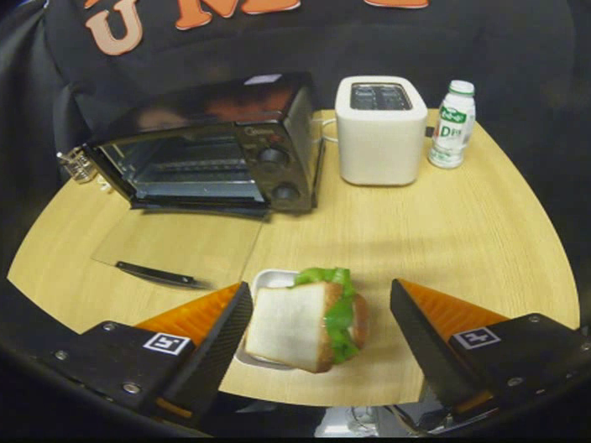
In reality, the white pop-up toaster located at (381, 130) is 12 cm wide.
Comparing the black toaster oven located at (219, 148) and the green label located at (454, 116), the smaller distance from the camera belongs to the green label.
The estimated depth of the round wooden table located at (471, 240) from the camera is 32 cm.
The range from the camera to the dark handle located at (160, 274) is 32 cm.
